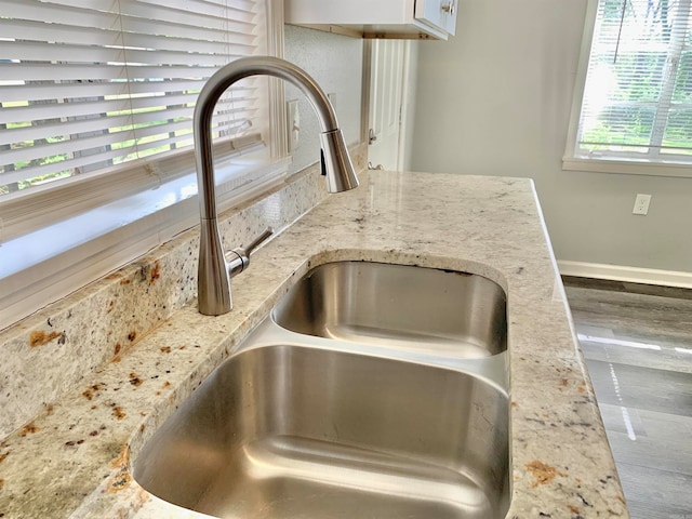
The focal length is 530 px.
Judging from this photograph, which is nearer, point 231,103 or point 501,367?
point 501,367

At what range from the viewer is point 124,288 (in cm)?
74

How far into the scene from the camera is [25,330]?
585 millimetres

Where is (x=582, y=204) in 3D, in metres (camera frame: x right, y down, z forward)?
(1.49, -0.35, 3.34)

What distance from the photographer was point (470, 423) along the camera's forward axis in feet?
2.57

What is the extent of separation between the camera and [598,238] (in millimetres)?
3373

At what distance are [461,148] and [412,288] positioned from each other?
2.49m

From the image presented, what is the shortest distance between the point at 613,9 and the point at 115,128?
3.13 meters

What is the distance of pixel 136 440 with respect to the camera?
1.92 feet

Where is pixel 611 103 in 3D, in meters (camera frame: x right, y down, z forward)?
(1.58, -0.93, 3.15)

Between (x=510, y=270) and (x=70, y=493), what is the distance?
0.83 metres

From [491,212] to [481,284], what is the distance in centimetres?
43

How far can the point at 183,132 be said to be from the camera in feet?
3.14

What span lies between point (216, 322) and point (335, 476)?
12.1 inches

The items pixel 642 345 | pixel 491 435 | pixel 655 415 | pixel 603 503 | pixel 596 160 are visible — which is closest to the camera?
pixel 603 503

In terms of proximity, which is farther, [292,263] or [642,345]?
[642,345]

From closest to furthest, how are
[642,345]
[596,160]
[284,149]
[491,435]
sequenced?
[491,435] < [284,149] < [642,345] < [596,160]

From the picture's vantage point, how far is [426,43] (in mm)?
3336

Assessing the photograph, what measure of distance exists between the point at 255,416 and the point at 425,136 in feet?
9.47

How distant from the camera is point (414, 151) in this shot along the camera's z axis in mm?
3533

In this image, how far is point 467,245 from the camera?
3.91ft

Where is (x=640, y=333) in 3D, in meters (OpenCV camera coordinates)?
(1.49, 0.37, 2.68)

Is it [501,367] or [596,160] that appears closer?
[501,367]
